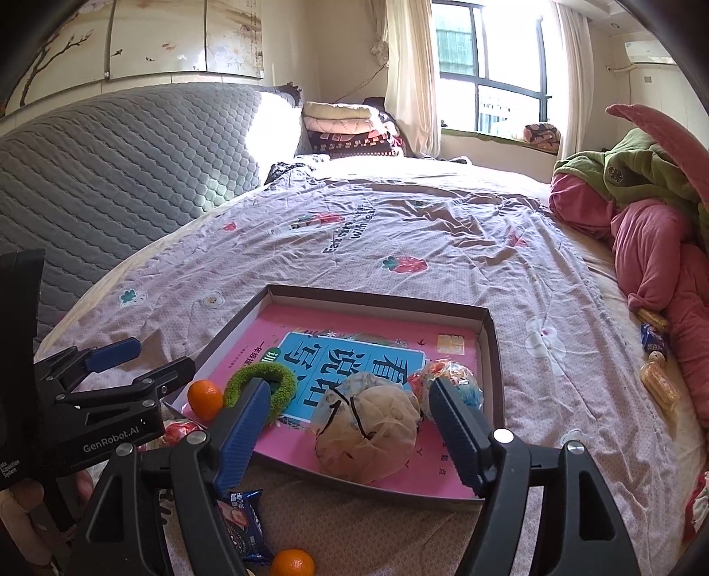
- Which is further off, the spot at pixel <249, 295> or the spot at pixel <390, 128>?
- The spot at pixel <390, 128> is further away.
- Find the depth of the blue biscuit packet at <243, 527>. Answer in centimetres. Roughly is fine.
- About 14 centimetres from the camera.
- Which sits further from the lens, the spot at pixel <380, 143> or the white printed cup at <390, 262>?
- I can't answer that: there isn't a white printed cup in the photo.
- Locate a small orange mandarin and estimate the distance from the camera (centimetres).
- <204, 398>, 22 centimetres
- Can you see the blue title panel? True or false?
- True.
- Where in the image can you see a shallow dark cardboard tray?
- <492, 341>
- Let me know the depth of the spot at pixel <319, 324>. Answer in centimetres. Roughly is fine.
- I'd say 35 centimetres.
